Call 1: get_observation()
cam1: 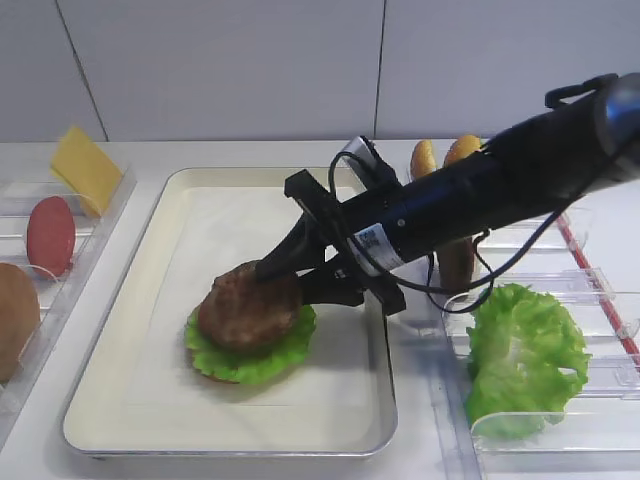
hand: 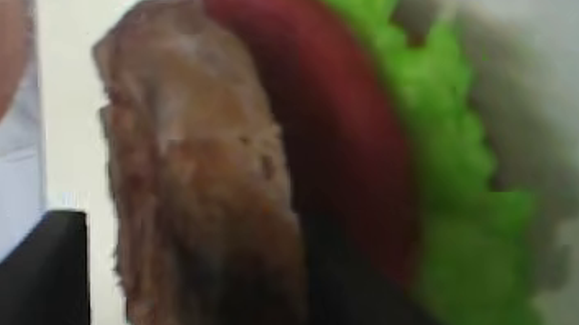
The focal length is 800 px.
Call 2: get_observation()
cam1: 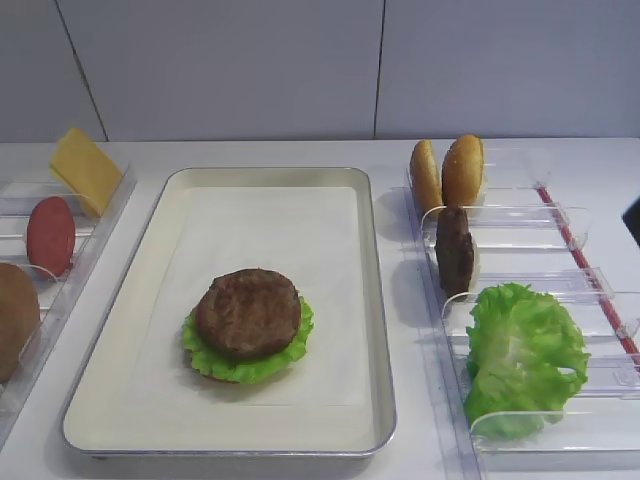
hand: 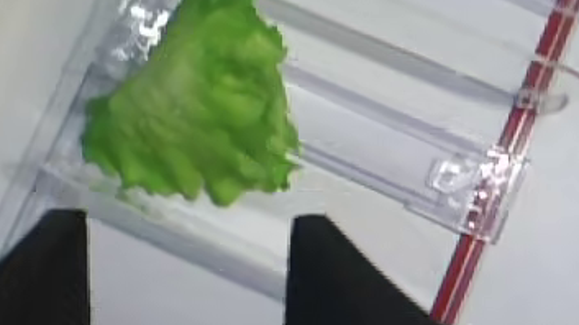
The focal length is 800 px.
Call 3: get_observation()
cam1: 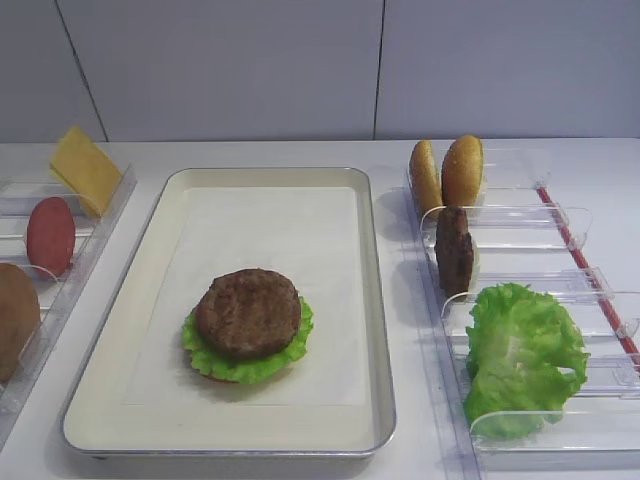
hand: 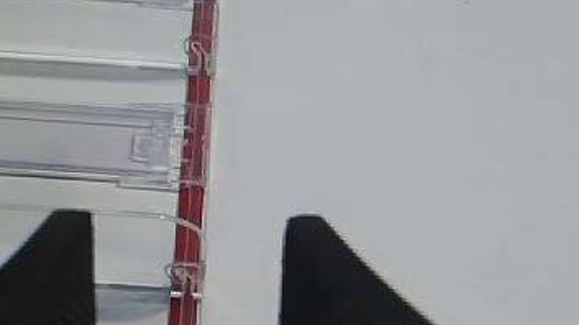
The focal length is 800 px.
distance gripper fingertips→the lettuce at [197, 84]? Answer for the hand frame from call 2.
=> Measured at the fingertips, my distance to the lettuce at [197, 84] is 152 mm.
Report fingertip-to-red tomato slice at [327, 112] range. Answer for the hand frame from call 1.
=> Distance from the claw tips to the red tomato slice at [327, 112] is estimated at 30 mm.
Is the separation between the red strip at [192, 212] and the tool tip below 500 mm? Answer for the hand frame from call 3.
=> Yes.
